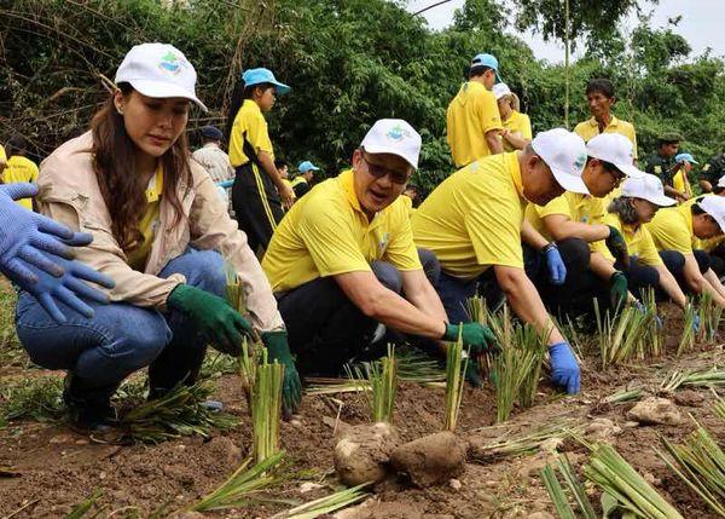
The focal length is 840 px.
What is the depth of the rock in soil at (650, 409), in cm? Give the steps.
Endpoints: (626, 414), (681, 415)
Actual size ≈ 14.5 cm
Apparent size = √((681 - 626)² + (415 - 414)²) = 55 px
Depth = focal length × actual size / apparent size = 840 × 14.5 / 55 = 221.5 cm
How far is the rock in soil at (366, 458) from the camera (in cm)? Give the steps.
Endpoints: (333, 445), (397, 444)
Actual size ≈ 13.9 cm
Apparent size = √((397 - 333)² + (445 - 444)²) = 64 px
Depth = focal length × actual size / apparent size = 840 × 13.9 / 64 = 182.4 cm
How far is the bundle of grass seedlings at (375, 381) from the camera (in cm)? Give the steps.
Endpoints: (388, 343), (390, 421)
Actual size ≈ 21.5 cm
Apparent size = √((390 - 388)² + (421 - 343)²) = 78 px
Depth = focal length × actual size / apparent size = 840 × 21.5 / 78 = 231.5 cm
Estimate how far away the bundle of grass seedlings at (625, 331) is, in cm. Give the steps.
Endpoints: (628, 303), (628, 363)
Actual size ≈ 25.7 cm
Apparent size = 363 - 303 = 60 px
Depth = focal length × actual size / apparent size = 840 × 25.7 / 60 = 359.8 cm
